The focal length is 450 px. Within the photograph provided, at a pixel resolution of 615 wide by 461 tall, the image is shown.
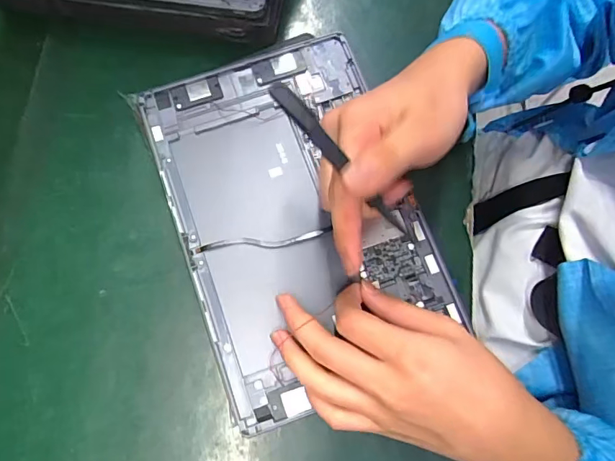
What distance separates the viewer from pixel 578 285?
1.231 ft

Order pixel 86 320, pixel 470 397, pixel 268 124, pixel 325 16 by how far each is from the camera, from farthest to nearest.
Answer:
pixel 325 16 > pixel 268 124 > pixel 86 320 > pixel 470 397

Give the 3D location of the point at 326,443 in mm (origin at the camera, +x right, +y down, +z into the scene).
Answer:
(13, 143, 301)

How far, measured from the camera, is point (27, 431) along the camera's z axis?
294mm

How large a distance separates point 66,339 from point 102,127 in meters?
0.168

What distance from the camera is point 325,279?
31.9cm

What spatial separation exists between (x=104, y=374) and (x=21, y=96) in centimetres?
23.4

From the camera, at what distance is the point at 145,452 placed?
0.297m

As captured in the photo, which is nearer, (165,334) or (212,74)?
(165,334)

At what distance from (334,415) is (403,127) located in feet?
0.564

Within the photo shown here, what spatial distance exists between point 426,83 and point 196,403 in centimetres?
25.3

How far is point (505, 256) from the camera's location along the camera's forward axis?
452 mm

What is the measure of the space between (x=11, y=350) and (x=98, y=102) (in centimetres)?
20.1

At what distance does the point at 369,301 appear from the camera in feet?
0.973

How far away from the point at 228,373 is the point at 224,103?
0.203 m

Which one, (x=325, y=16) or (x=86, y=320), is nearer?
(x=86, y=320)

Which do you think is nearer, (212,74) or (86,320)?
(86,320)

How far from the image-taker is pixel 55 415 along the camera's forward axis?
0.297 meters

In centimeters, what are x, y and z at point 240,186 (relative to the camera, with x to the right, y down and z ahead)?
(-5.0, -3.2, 33.4)

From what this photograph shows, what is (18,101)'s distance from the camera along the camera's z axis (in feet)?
1.178

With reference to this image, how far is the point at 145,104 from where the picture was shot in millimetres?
347

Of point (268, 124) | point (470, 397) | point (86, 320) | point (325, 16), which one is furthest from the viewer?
point (325, 16)

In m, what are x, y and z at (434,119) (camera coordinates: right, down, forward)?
(0.068, -0.060, 0.249)
